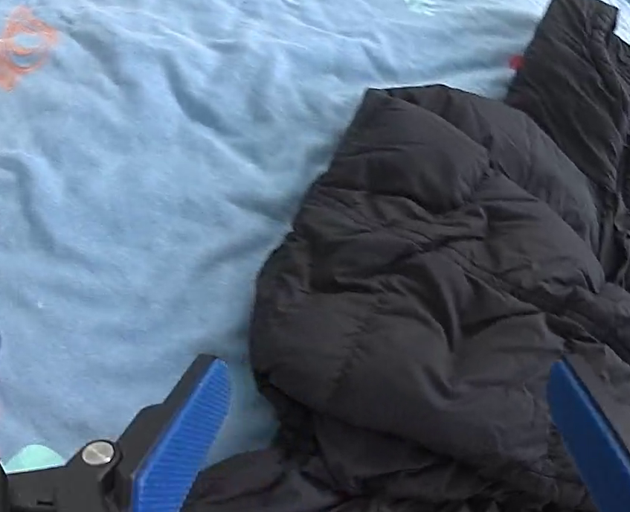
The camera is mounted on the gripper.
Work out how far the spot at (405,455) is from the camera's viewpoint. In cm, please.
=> The spot at (405,455) sits about 24 centimetres away.
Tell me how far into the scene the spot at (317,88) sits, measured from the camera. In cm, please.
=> I'd estimate 39 centimetres.
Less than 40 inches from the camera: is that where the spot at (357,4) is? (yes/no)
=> Yes.
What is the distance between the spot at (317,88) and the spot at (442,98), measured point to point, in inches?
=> It comes to 4 inches.
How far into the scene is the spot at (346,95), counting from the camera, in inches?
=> Approximately 15 inches.
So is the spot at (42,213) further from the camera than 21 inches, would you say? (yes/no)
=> No.
